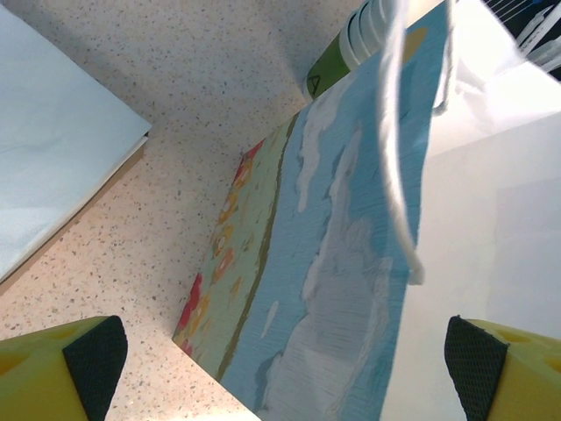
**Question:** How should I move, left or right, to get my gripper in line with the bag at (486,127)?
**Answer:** right

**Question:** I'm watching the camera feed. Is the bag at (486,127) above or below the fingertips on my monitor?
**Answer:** above

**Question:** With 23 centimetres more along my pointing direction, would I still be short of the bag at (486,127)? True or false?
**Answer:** false

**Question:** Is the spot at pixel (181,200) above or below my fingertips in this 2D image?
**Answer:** above

